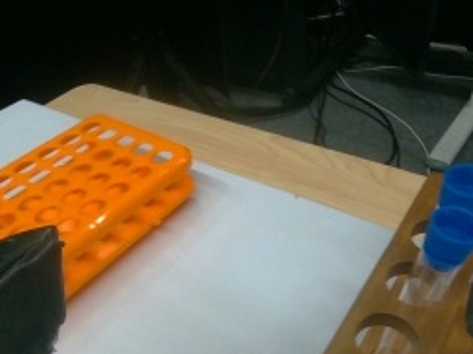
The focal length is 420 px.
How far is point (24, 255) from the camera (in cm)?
7.3
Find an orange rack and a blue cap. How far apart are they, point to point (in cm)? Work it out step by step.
Orange rack: pixel (102, 181), depth ≈ 31.6 cm
Blue cap: pixel (454, 234), depth ≈ 14.0 cm
Gap across the image ≈ 17.0 cm
Depth gap = 31.6 - 14.0 = 17.6 cm
Straight-line distance = sqrt(gap across the image^2 + depth gap^2) = sqrt(17.0^2 + 17.6^2) = 24.5 cm
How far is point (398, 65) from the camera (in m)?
1.829
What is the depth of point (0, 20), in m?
1.112
